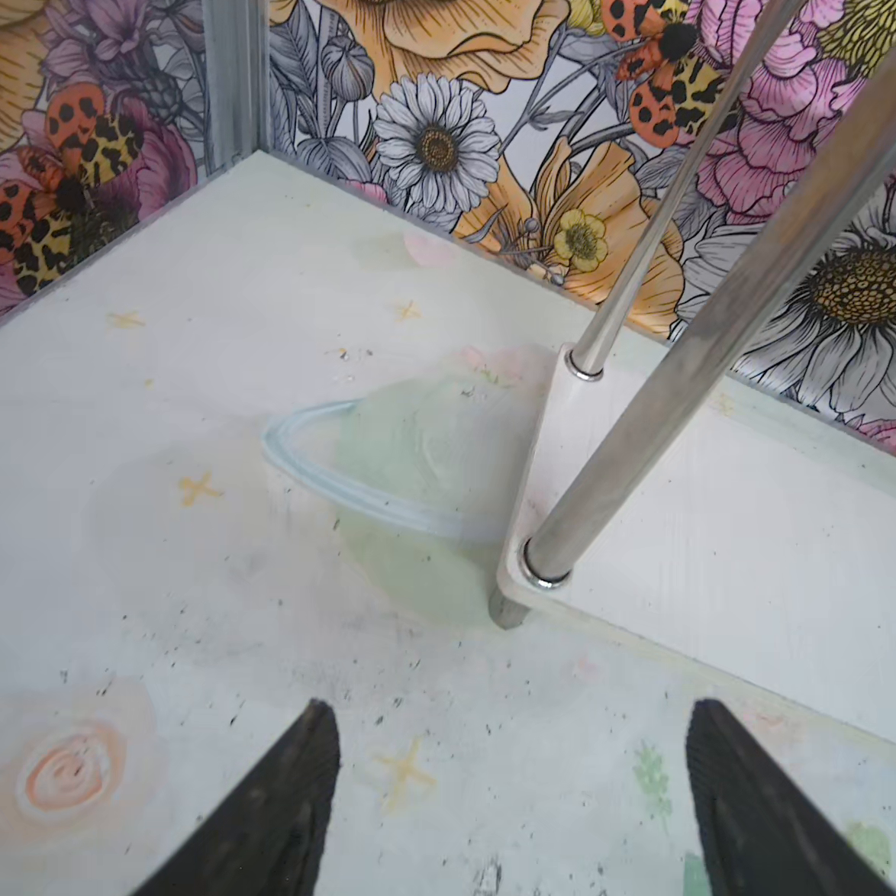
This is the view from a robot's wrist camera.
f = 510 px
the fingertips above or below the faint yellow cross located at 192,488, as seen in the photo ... below
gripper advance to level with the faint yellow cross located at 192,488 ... 7.7 in
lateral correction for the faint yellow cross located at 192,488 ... left
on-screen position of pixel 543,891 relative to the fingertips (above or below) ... below
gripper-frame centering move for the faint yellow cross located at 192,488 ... left by 7.2 in / down by 2.7 in
